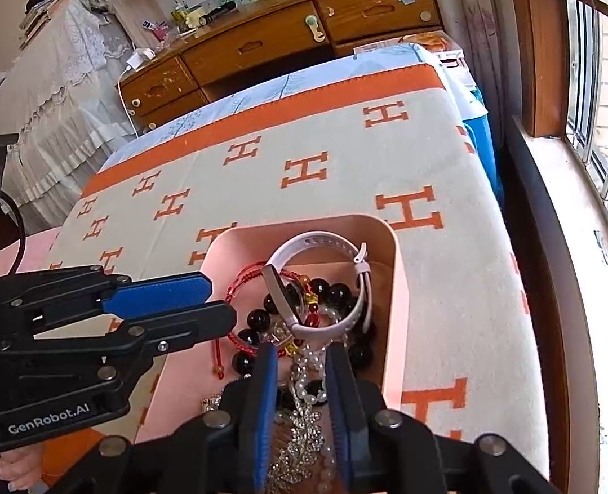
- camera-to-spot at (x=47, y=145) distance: 1285 mm
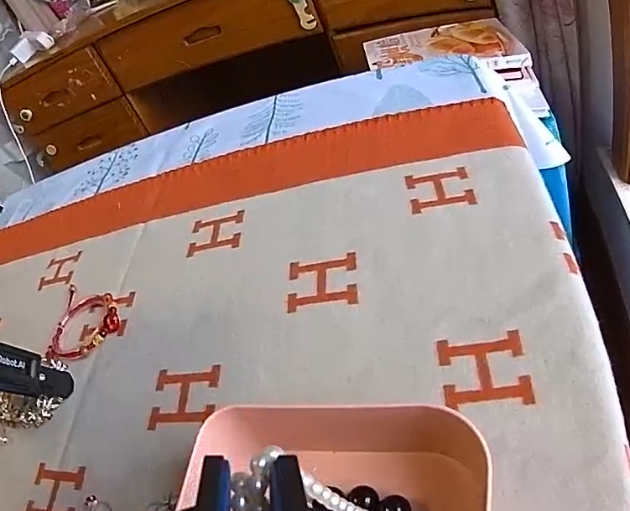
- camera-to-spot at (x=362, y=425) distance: 212 mm
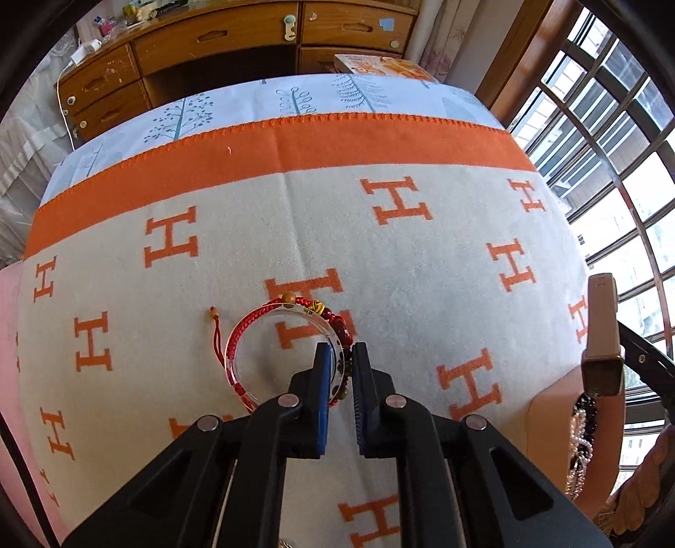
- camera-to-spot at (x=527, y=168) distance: 240 mm
